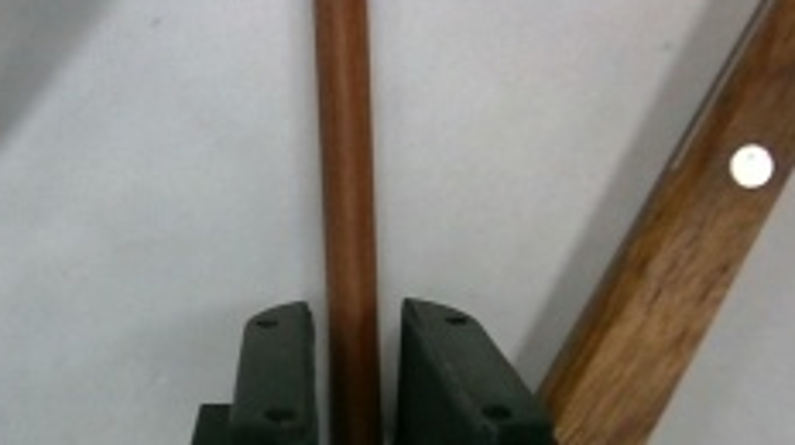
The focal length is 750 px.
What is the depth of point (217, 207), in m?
0.111
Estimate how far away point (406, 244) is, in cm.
11.2
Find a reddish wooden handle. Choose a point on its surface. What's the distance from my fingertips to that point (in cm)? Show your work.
Where the fingertips would meet: pixel (357, 361), depth ≈ 11.4 cm
Reddish wooden handle: pixel (649, 313), depth ≈ 10.4 cm
Ahead = object depth - fingertip depth = 10.4 - 11.4 = -1.0 cm
Right of the fingertips ≈ 4.0 cm
Down from the fingertips ≈ -0.7 cm
Straight-line distance = sqrt(ahead^2 + right^2 + down^2) = sqrt((-1.0)^2 + 4.0^2 + (-0.7)^2) = 4.2 cm
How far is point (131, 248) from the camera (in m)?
0.110
